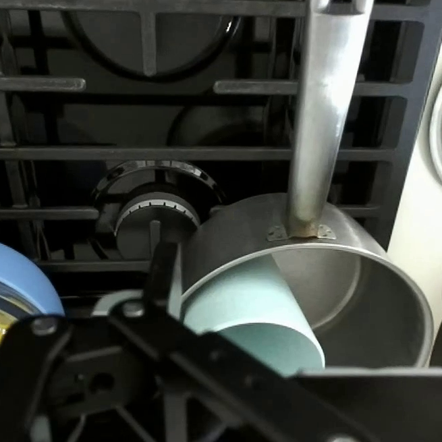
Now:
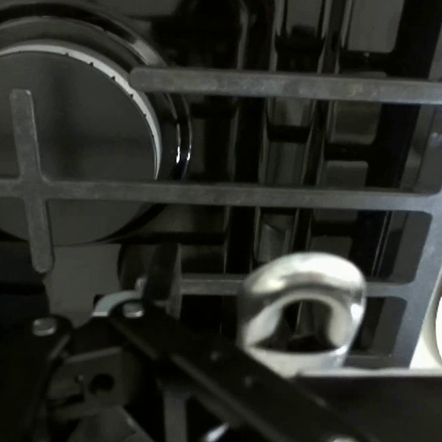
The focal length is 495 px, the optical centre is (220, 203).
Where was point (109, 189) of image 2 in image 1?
[200, 4]
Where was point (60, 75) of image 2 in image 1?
out of view
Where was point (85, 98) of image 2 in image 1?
out of view
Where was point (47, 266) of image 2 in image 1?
[154, 70]
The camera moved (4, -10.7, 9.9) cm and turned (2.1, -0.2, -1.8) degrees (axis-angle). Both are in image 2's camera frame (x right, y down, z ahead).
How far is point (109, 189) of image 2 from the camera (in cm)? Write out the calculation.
Same point in image 1: (200, 4)
Lens distortion: small
With the camera's turn undone = (200, 4) rotated by (-2.1, 0.2, 1.8) degrees = (208, 24)
Shift in y = 24 − 189 = -165 px
Pixels from centre = 24 − 203 = -179 px
Depth = (focal length × move down − pixels from centre × move ahead) / shift = (495 × (-10.7) − (-179) × 9.9) / (-165) = (-5296.5 − (-1772.1)) / (-165) = -3524.4 / (-165) = 21.4 cm
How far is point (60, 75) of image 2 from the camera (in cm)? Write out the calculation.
Same point in image 1: out of view, so can't triangulate
Estimated depth ≈ 22.6 cm
